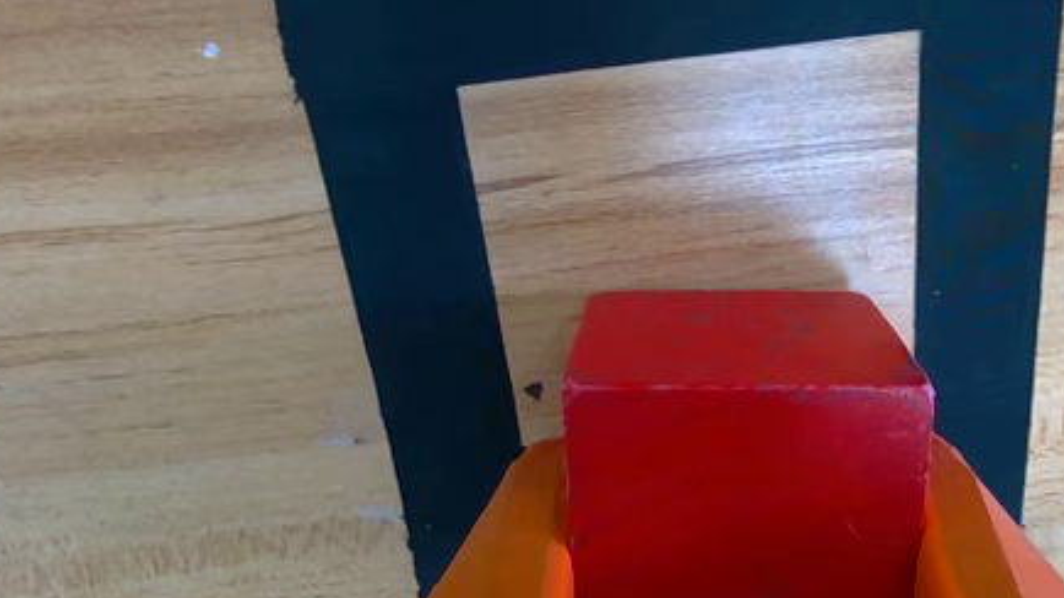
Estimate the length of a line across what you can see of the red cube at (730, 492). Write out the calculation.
Real size ≈ 4.1 cm
Edges: (570, 492), (925, 492)
Size in pixels = 925 - 570 = 355 px
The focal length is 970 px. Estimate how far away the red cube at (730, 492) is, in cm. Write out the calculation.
Depth = focal length · real size / size in pixels = 970 · 4.1 / 355 = 11.2 cm
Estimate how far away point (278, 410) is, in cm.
14.3
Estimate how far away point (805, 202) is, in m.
0.138
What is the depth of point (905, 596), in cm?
11.9
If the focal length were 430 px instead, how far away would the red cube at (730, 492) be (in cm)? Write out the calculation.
Depth = focal length · real size / size in pixels = 430 · 4.1 / 355 = 5.0 cm
